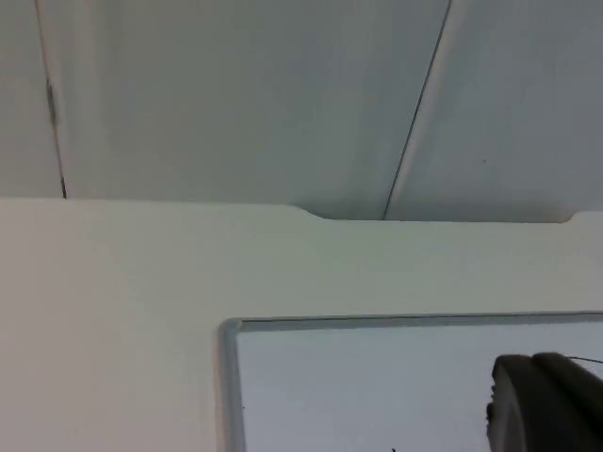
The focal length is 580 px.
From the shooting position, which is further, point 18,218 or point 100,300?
point 18,218

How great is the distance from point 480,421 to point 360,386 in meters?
0.110

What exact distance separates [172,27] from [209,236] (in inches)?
8.95

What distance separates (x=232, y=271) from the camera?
62.8 centimetres

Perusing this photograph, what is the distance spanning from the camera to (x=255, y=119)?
26.22 inches

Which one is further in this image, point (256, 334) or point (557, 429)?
point (256, 334)

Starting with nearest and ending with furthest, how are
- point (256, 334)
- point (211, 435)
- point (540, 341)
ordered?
point (211, 435)
point (256, 334)
point (540, 341)

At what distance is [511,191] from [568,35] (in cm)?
22.3

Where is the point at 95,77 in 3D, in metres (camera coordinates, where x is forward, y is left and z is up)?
(0.605, 0.217, 0.165)

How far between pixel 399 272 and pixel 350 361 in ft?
0.519

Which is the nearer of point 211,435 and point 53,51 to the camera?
point 211,435

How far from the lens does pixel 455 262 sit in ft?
2.319

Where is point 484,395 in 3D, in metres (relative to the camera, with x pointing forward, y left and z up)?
(0.546, -0.168, -0.149)

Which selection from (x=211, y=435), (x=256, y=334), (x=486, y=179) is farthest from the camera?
(x=486, y=179)

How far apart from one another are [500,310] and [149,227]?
16.07 inches

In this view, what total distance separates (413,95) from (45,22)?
1.294ft

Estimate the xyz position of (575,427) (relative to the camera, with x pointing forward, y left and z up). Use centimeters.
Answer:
(8.8, -4.1, -2.9)

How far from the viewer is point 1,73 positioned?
0.588 meters

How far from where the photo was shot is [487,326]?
24.42 inches

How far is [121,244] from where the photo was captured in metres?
0.633

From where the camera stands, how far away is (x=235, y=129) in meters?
0.670

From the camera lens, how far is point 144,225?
666 mm

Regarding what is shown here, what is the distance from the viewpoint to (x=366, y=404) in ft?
1.691
